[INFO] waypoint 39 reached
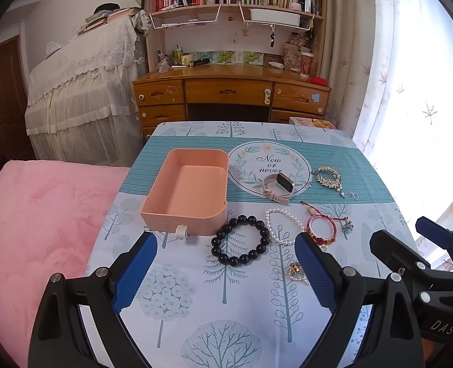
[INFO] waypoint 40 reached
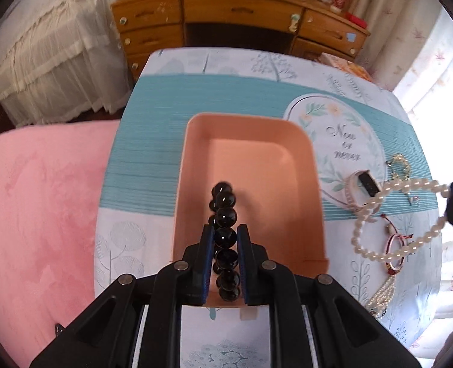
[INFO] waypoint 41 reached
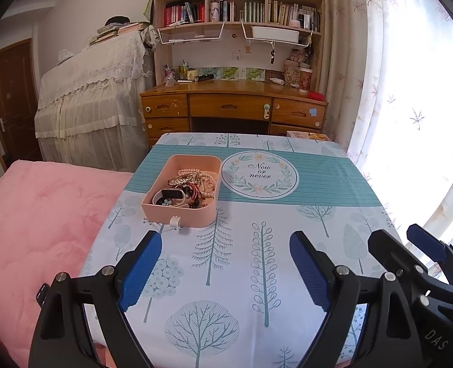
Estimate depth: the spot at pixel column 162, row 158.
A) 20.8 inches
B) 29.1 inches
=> A
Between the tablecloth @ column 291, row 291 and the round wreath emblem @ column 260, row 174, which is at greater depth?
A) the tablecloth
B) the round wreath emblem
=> B
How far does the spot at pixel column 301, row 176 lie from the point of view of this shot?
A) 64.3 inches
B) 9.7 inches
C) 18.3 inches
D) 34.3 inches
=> C
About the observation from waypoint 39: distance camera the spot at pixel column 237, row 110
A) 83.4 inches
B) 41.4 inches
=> B
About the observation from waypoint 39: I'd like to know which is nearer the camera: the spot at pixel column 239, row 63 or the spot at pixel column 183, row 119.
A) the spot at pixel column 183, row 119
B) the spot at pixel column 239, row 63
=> A
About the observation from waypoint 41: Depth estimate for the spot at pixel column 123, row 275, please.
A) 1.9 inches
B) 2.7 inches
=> B
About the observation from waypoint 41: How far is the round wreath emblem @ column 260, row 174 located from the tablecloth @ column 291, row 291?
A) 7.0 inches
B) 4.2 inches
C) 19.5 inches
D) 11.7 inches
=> D
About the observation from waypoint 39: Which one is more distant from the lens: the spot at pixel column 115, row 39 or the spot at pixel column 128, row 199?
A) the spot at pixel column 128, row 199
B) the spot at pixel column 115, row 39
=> B
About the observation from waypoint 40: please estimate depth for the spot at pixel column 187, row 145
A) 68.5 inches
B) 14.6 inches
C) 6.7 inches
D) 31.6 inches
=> C
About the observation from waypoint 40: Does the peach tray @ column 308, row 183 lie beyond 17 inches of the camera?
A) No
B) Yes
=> A
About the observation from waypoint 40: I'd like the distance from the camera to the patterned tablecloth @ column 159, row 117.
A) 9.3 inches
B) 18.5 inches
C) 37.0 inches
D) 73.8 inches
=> A
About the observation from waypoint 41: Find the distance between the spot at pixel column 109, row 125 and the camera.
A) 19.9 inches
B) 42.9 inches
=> B
